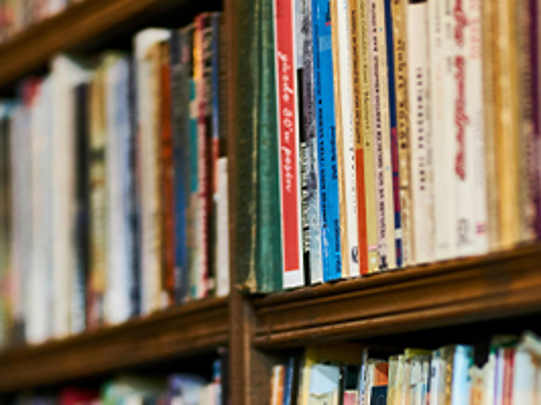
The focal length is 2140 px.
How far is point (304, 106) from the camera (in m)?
1.59
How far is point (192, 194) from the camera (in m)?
1.68
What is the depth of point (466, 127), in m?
1.45
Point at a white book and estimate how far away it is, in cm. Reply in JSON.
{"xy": [66, 196], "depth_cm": 184.2}
